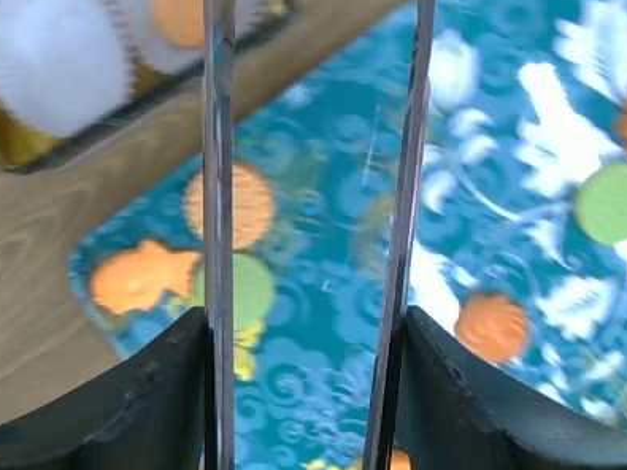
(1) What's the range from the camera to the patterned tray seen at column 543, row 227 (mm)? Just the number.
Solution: 341
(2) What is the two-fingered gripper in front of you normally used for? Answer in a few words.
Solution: Grasping and picking up objects
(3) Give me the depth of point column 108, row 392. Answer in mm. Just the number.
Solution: 92
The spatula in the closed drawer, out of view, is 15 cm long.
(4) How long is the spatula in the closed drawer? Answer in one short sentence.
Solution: The spatula is 15 cm long.
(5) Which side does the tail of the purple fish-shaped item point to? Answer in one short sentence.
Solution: The fish-shaped item is orange, not purple, and its tail points to the right.
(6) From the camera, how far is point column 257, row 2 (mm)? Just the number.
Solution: 326
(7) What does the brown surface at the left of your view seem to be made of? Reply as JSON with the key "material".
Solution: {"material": "wood"}
